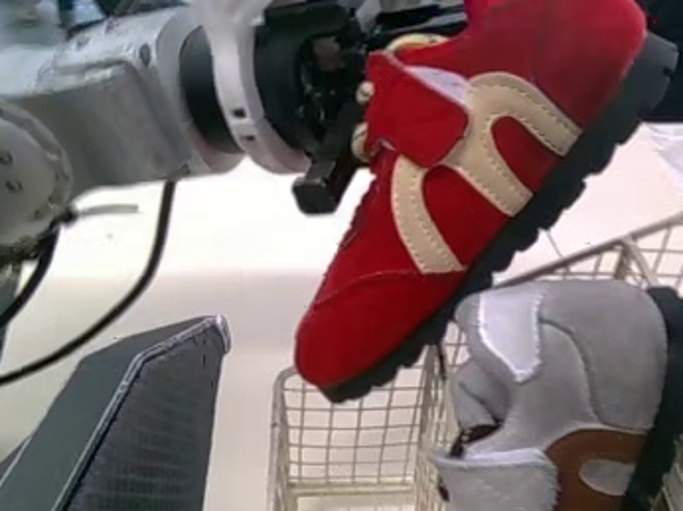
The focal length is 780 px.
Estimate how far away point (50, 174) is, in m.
0.278
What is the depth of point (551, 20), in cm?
19.5
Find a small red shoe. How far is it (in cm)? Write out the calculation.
Location: (492, 121)
Edges: (367, 106), (532, 241)
Size in the image = √((532 − 367)² + (241 − 106)²) = 213 px
Actual size ≈ 5.9 cm
Depth = focal length × actual size / size in the image = 780 × 5.9 / 213 = 21.6 cm
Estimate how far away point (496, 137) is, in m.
0.204
